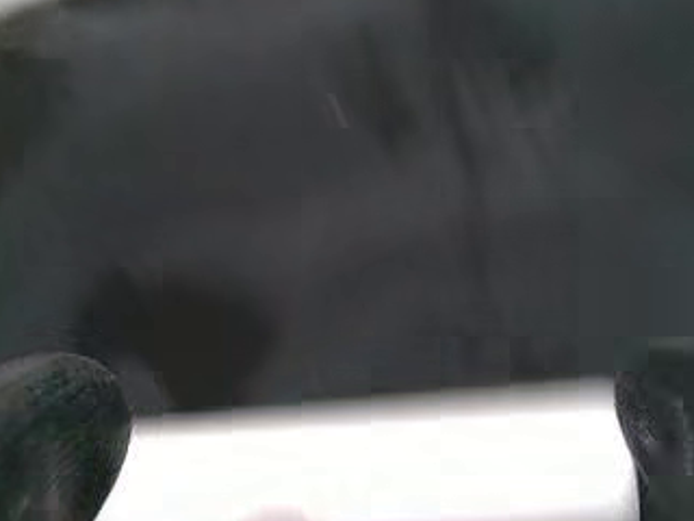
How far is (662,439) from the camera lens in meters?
0.09

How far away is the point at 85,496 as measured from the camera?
90 millimetres

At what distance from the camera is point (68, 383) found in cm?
8.9

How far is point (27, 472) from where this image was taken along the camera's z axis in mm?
75

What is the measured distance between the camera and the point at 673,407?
0.298 feet

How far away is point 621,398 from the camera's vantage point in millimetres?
105
